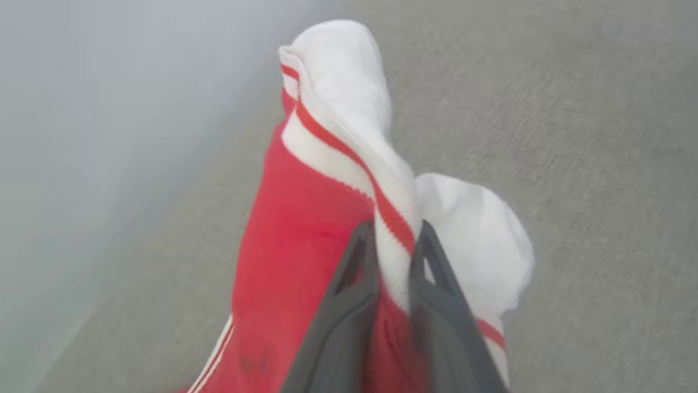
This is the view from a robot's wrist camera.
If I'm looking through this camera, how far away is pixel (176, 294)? Somewhere near 29.8 cm.
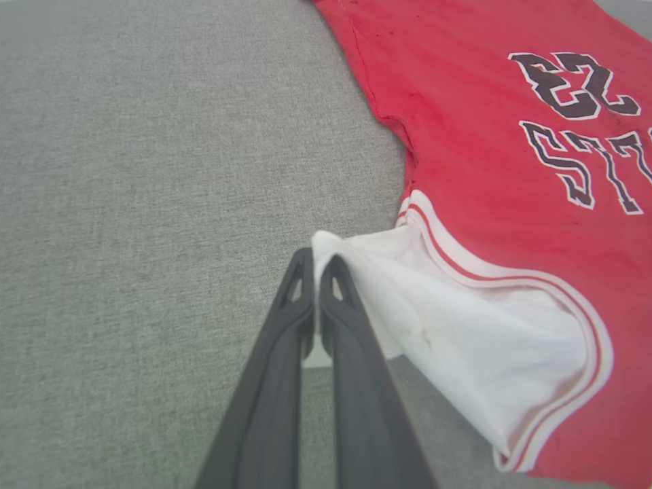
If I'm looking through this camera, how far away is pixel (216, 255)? Somewhere near 15.9 cm.
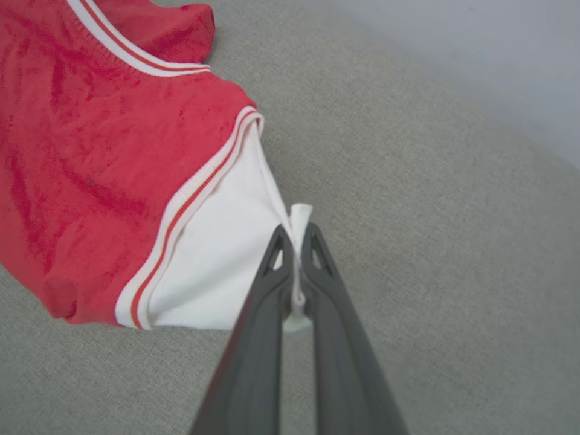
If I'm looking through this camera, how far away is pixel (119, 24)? Somewhere near 25.0 cm.
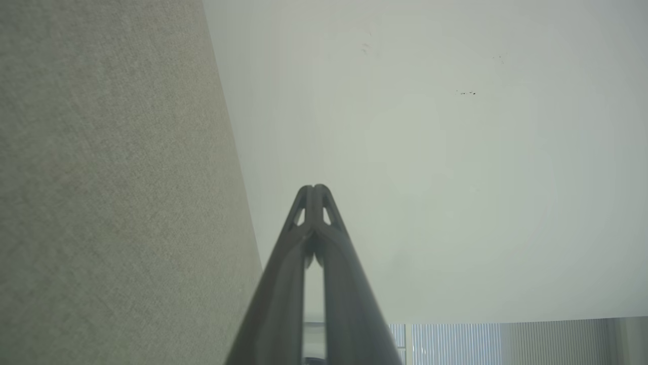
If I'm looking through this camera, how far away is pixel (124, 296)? Somewhere near 16.9 cm.
